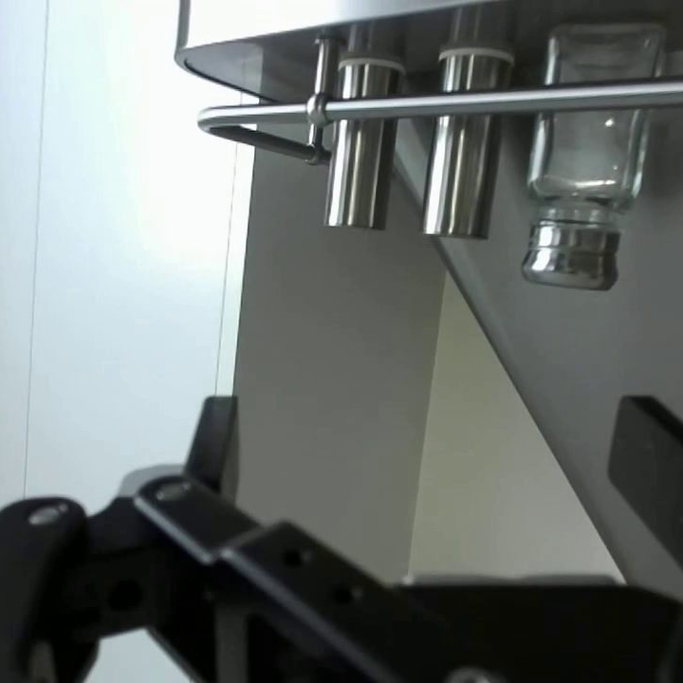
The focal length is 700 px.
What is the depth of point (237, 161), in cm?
53.7
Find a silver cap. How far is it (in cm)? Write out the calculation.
Location: (571, 254)
Edges: (568, 286), (572, 223)
Size in pixels = sqrt((572 - 568)^2 + (286 - 223)^2) = 63 px
Real size: about 2.4 cm
Depth = focal length * real size / size in pixels = 700 * 2.4 / 63 = 26.7 cm
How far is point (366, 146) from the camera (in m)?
0.333
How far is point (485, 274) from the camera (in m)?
0.397
